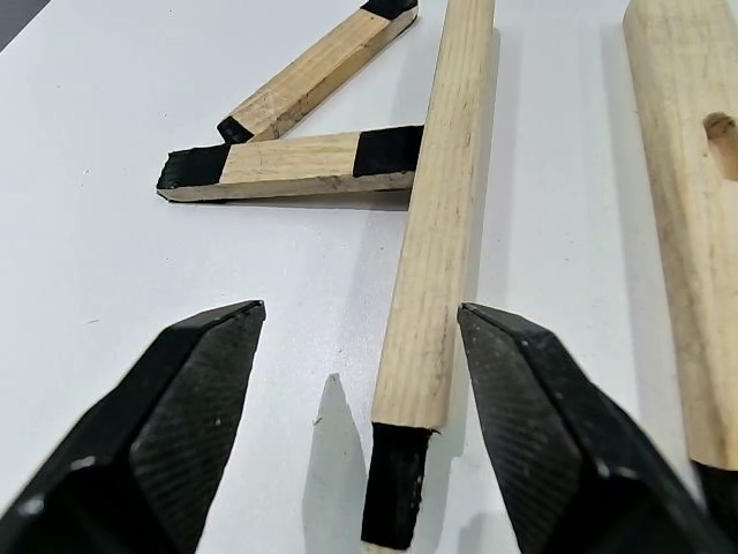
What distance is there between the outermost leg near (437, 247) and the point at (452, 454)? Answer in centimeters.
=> Just about 6.7 cm.
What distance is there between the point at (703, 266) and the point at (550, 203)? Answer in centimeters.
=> Just about 5.5 cm.
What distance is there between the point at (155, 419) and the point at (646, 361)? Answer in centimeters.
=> Just about 14.0 cm.
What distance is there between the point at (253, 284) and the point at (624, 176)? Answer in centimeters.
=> Just about 16.1 cm.
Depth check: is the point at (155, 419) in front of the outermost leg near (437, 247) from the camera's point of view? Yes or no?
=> yes
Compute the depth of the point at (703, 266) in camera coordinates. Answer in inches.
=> 4.2 in, roughly.
